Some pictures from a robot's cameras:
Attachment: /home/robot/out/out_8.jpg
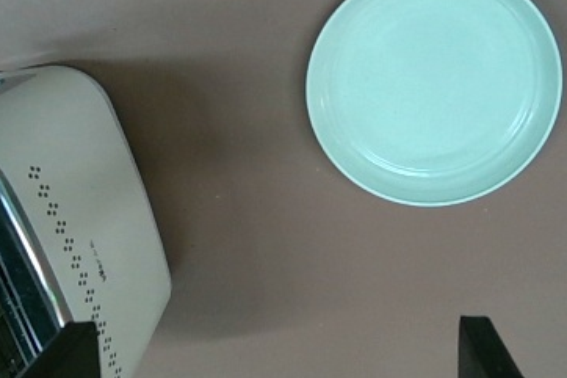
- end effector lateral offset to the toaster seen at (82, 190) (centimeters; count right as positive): -15.7
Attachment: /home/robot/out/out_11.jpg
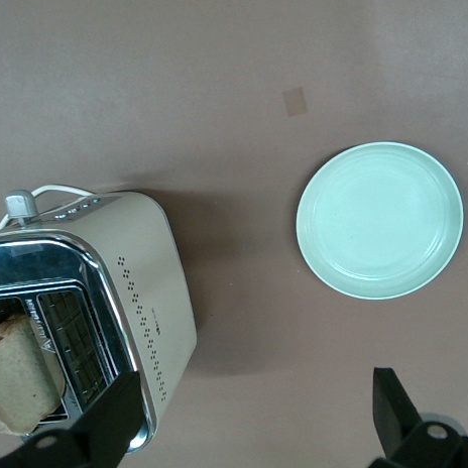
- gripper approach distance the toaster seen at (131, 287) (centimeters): 21.1
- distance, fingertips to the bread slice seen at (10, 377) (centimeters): 30.9
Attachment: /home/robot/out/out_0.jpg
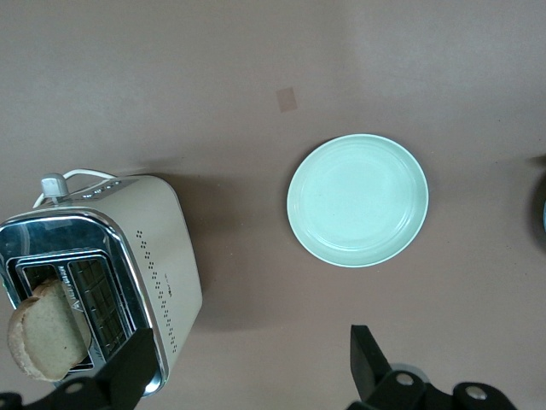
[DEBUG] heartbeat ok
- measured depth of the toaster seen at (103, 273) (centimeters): 37.3
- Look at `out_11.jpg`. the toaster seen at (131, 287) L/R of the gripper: left
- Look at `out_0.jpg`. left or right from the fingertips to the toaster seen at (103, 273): left
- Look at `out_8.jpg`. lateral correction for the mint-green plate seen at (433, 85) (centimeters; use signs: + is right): 10.0
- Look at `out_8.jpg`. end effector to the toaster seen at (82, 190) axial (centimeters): 25.7
